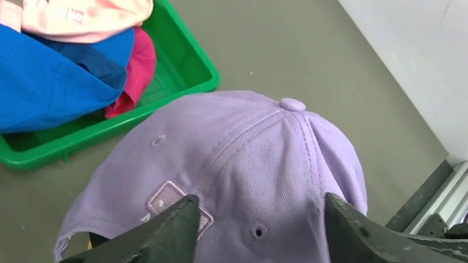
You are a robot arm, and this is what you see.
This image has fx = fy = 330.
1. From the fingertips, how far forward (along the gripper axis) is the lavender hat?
1.4 cm
